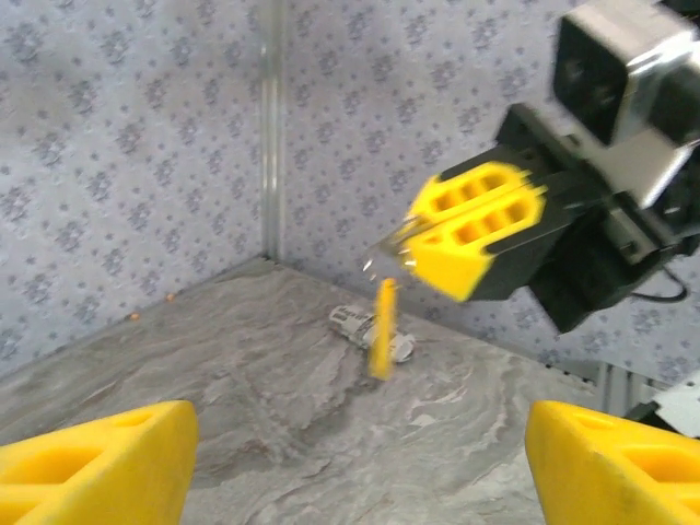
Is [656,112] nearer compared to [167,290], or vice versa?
[656,112]

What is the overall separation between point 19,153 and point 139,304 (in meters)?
0.32

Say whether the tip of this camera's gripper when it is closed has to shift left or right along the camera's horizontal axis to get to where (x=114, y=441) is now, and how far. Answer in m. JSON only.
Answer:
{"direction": "left", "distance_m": 0.042}

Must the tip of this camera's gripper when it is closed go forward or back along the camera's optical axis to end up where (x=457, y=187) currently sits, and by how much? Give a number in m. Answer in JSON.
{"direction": "forward", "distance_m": 0.100}

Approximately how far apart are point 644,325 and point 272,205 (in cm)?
76.0

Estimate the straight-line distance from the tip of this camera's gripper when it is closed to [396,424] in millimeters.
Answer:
518

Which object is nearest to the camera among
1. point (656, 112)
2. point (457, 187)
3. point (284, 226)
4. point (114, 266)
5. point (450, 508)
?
point (656, 112)

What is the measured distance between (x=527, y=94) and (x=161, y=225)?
25.93 inches

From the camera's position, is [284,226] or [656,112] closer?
[656,112]

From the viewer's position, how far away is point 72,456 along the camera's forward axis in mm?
71

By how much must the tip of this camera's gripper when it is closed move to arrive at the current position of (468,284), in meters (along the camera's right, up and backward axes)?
(0.048, 0.026, -0.095)

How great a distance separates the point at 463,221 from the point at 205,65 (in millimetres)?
729

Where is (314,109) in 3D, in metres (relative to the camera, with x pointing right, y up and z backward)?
(-0.083, 0.310, -0.866)

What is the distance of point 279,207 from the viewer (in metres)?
1.00

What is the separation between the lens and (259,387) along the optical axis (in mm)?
616

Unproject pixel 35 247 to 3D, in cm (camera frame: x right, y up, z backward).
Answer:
(-45.4, 2.2, -60.3)

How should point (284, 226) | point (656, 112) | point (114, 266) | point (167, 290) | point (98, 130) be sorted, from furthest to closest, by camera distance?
point (284, 226) > point (167, 290) > point (114, 266) > point (98, 130) > point (656, 112)

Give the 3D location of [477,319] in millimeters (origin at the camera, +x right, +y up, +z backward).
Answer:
(238, -110, -836)

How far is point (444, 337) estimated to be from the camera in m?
0.77

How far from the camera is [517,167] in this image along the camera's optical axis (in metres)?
0.19

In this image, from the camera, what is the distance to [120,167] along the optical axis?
26.70 inches

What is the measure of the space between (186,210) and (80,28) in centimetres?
32.7

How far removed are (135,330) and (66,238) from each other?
0.18m

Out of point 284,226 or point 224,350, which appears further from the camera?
point 284,226

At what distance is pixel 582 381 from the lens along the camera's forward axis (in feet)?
2.33

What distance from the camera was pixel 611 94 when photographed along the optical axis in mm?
151

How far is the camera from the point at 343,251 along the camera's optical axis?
3.127ft
